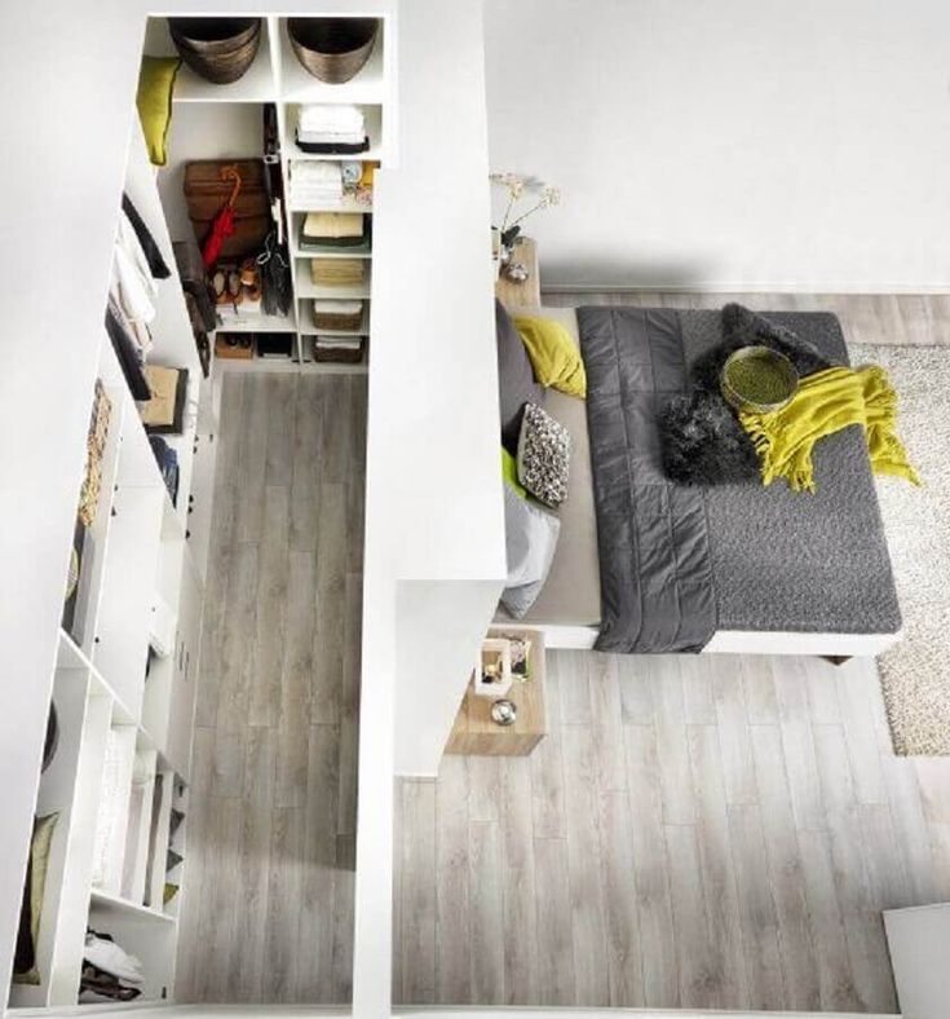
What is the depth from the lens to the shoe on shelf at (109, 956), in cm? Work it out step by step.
Edge pixels: (84, 945), (143, 977)
Actual size parallel to the image plane ≈ 16.1 cm
Apparent size = sqrt((143 - 84)^2 + (977 - 945)^2) = 67 px
Focal length ≈ 960 px
Distance = focal length * actual size / apparent size = 960 * 16.1 / 67 = 230.7 cm
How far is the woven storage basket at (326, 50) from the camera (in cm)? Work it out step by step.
Edge pixels: (287, 36), (378, 36)
Actual size parallel to the image plane ≈ 25.0 cm
Apparent size = 378 - 287 = 91 px
Distance = focal length * actual size / apparent size = 960 * 25.0 / 91 = 263.7 cm
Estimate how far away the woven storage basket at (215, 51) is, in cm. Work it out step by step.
Edge pixels: (169, 32), (262, 32)
Actual size parallel to the image plane ≈ 24.9 cm
Apparent size = 262 - 169 = 93 px
Distance = focal length * actual size / apparent size = 960 * 24.9 / 93 = 257.0 cm
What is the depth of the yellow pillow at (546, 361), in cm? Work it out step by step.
Edge pixels: (540, 314), (574, 398)
Actual size parallel to the image plane ≈ 31.7 cm
Apparent size = sqrt((574 - 540)^2 + (398 - 314)^2) = 91 px
Distance = focal length * actual size / apparent size = 960 * 31.7 / 91 = 334.4 cm
